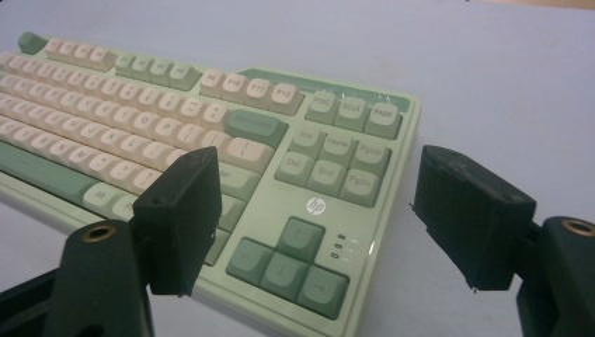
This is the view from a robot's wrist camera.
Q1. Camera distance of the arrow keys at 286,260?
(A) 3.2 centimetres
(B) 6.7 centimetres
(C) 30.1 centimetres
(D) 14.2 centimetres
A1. D

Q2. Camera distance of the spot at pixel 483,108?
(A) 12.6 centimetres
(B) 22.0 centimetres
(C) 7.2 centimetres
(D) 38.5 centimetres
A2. B

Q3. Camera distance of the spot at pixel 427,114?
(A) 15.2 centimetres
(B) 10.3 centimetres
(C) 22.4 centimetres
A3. C

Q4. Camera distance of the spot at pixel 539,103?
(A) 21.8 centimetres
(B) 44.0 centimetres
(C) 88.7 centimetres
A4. A

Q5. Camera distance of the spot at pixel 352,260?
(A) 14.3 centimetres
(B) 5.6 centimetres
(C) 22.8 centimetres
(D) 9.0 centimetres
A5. A

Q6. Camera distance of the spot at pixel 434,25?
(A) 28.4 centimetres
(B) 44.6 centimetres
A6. A

